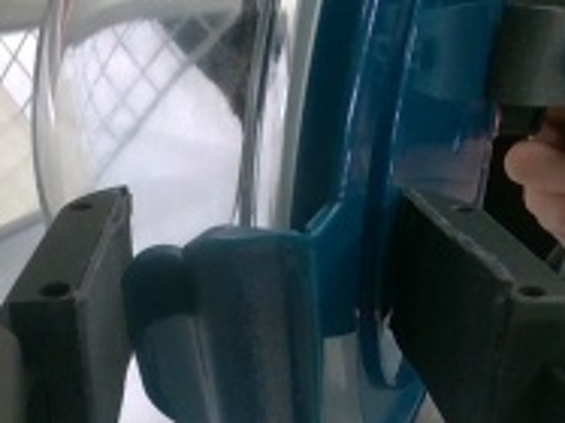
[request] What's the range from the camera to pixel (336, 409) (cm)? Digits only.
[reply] 10.8
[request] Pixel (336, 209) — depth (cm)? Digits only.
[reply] 9.6
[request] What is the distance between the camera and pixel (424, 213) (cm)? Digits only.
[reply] 10.3
